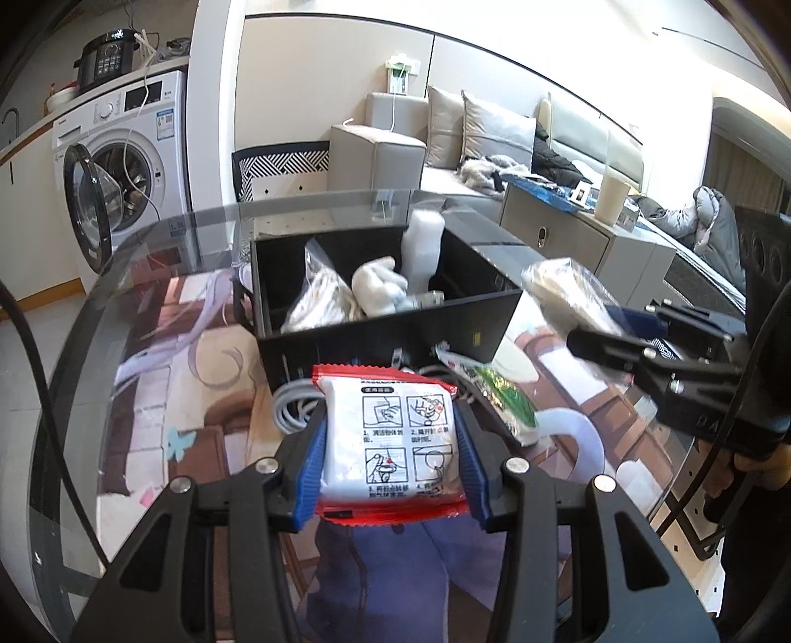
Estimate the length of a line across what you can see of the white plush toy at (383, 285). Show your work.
Actual size ≈ 4.1 cm
Edge pixels: (356, 298), (404, 277)
Size in pixels = √((404 − 356)² + (298 − 277)²) = 52 px
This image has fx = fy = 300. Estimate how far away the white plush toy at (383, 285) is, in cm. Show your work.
Depth = focal length × actual size / size in pixels = 300 × 4.1 / 52 = 23.7 cm
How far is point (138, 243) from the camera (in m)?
0.36
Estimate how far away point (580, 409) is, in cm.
21.8
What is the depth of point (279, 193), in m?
1.48
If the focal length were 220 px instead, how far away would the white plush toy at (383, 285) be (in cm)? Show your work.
Depth = focal length × actual size / size in pixels = 220 × 4.1 / 52 = 17.3 cm
